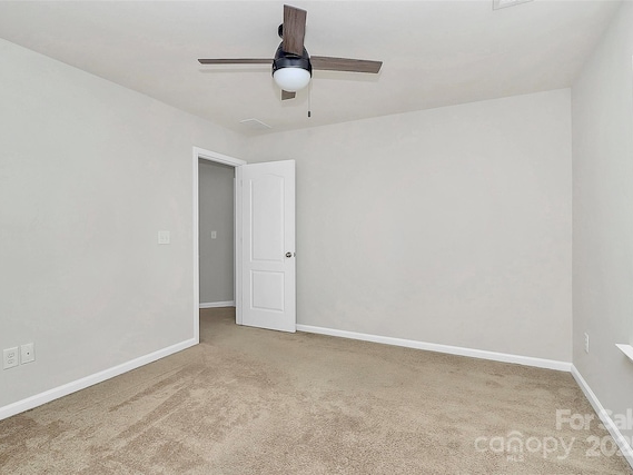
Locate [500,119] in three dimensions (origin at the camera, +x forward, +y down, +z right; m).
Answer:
(3.27, -1.12, 1.74)

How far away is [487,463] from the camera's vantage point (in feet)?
6.05

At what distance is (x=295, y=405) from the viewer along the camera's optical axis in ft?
8.01

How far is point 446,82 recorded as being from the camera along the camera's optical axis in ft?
9.62

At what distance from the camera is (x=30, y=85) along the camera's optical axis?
7.93ft

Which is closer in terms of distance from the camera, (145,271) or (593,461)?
(593,461)

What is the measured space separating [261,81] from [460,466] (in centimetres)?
301

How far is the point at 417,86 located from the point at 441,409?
2.59 metres

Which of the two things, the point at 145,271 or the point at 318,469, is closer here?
the point at 318,469

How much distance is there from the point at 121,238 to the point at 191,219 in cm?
82

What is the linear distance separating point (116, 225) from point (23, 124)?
0.96 metres

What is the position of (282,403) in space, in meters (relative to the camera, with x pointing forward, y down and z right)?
(2.47, 1.19, -0.25)

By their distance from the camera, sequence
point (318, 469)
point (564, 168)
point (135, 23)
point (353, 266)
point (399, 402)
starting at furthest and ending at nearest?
point (353, 266) > point (564, 168) > point (399, 402) > point (135, 23) > point (318, 469)

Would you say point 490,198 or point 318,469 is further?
point 490,198

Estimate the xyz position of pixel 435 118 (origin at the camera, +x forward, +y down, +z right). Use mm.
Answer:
(3541, -1224, 1224)

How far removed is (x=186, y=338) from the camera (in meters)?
3.68

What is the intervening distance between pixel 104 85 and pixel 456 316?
3.86 metres

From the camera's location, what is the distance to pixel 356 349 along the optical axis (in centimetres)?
361

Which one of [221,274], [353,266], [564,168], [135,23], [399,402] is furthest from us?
[221,274]

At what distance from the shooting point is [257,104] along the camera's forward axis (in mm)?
3419

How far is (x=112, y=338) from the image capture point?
9.69 feet

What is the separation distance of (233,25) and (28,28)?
4.28 ft

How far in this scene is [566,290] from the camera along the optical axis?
120 inches
